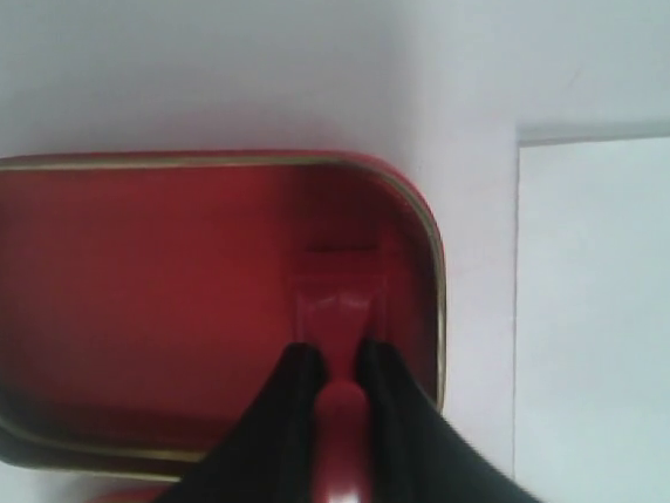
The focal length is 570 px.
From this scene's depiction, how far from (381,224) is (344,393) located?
5.5cm

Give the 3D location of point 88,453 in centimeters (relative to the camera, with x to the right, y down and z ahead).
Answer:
(-6.7, 5.5, 16.0)

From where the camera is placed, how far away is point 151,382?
0.150 metres

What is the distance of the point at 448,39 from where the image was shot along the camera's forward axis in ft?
0.496

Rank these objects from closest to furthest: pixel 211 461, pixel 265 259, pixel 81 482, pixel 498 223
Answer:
pixel 211 461
pixel 265 259
pixel 498 223
pixel 81 482

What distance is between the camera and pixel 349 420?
0.091m

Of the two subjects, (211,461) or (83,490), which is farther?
(83,490)

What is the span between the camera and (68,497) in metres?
0.196

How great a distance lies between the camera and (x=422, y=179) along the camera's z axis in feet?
0.528

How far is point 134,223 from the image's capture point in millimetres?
140

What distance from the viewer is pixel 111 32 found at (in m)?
0.153

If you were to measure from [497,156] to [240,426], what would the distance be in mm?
109

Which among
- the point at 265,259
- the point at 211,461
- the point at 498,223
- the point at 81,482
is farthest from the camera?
the point at 81,482

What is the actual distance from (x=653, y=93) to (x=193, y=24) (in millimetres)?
123

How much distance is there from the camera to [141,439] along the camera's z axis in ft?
0.520

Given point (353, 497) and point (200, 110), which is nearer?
point (353, 497)

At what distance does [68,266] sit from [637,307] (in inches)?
6.22

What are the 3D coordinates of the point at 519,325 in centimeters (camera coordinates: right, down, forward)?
(5.5, 2.2, 17.5)

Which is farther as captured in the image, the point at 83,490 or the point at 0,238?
the point at 83,490

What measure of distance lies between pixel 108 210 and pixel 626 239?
14.0 cm

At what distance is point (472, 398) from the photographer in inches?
7.20

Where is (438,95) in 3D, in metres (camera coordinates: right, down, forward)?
(0.028, -0.042, 0.155)

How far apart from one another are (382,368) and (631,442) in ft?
0.404
